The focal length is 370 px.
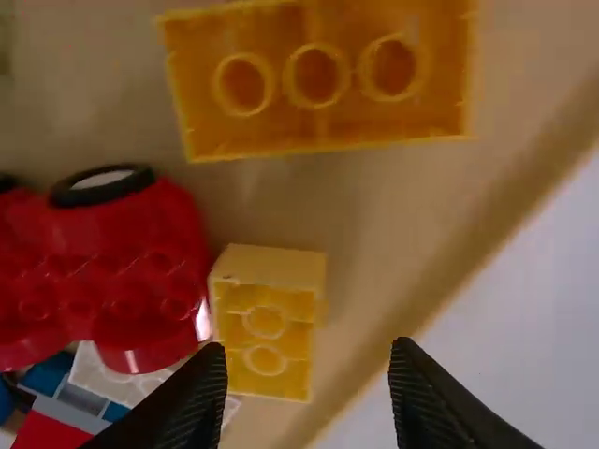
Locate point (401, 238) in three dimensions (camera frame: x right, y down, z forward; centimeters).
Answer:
(3.0, 0.4, 11.8)

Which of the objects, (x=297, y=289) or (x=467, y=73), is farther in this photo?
(x=297, y=289)

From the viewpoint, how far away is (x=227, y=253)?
0.397 feet

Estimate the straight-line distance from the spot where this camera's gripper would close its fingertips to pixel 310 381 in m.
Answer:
0.035

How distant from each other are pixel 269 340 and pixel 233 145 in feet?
0.212

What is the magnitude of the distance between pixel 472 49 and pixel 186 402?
0.097 meters

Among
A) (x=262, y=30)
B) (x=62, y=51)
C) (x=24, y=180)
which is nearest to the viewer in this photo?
(x=262, y=30)

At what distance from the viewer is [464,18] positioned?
0.081 m

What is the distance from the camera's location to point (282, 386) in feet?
0.423

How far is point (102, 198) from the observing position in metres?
0.105

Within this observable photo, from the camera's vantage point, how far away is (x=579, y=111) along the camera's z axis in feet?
0.313

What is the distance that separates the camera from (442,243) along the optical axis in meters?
0.118

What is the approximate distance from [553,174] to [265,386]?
11.5 cm

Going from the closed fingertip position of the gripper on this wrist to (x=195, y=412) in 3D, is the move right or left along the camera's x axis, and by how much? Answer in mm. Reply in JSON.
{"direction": "left", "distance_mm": 22}

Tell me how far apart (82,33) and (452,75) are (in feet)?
0.331

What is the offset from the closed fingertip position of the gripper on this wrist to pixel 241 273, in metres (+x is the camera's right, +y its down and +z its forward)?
(-0.021, -0.021, 0.015)

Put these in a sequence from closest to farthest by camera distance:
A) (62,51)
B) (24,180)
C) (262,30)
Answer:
(262,30), (62,51), (24,180)

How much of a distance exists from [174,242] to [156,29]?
2.36 inches

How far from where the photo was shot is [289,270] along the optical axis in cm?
11.2

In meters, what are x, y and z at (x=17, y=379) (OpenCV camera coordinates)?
(-0.130, 0.068, 0.162)

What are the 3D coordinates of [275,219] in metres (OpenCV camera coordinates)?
(-0.011, -0.003, 0.121)

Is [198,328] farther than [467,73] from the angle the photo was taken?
Yes

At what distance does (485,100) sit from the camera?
0.096 metres

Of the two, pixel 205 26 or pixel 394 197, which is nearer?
pixel 205 26

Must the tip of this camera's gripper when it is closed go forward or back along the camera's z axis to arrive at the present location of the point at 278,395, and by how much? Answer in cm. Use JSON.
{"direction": "forward", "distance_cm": 3.4}

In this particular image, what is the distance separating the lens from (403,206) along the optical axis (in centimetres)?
11.3

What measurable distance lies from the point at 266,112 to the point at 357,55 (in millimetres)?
25
